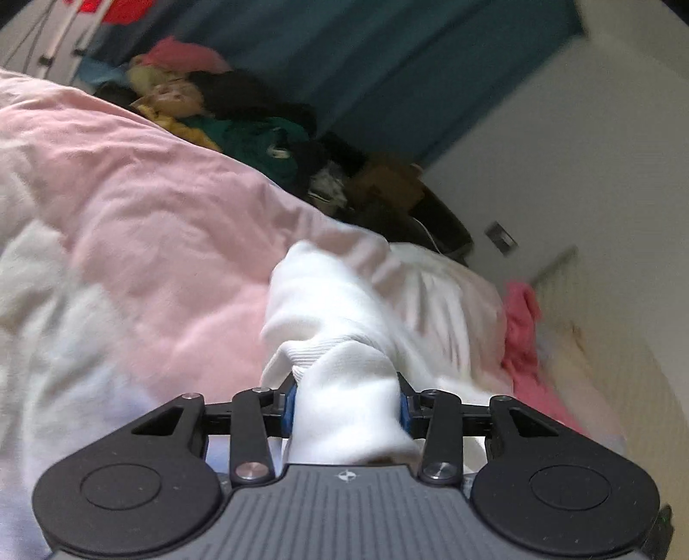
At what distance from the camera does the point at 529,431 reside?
79 mm

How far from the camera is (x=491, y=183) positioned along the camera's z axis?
139.9 cm

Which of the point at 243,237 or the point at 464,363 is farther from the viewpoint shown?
the point at 464,363

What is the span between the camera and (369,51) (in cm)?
102.3

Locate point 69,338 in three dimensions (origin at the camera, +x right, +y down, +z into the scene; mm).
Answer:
(-144, 17, 121)

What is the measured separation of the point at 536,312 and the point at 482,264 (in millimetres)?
752

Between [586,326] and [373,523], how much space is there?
1443mm

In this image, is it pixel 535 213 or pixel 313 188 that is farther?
pixel 535 213

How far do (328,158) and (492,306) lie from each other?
0.748 m

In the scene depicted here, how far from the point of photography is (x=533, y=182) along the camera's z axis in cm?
127.2

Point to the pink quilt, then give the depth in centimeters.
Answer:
[142,206], 19.9 centimeters

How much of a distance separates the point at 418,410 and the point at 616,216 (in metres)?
1.571

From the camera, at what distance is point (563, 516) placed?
0.133 feet

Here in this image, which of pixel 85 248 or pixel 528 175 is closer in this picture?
pixel 85 248

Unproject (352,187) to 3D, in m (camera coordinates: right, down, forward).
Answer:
(0.024, -0.467, 1.208)

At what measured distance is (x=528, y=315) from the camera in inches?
27.80

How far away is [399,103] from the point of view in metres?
1.247

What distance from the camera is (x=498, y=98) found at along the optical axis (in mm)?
1313
